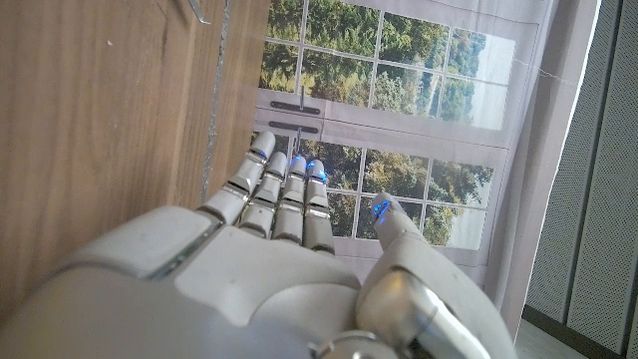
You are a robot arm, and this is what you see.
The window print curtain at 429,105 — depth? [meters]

0.612 meters

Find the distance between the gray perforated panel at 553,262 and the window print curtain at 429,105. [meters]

1.172 meters

